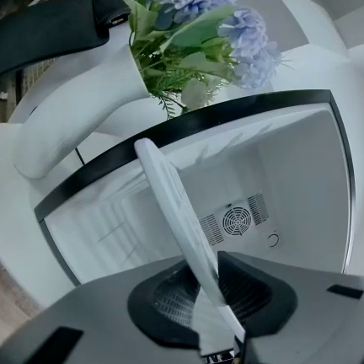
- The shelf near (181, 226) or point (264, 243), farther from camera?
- Point (264, 243)
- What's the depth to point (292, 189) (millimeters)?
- 207 mm
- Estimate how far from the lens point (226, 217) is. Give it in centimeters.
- 30.0 cm
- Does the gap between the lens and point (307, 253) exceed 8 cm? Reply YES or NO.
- YES
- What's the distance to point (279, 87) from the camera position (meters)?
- 0.375 m
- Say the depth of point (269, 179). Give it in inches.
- 10.8 in
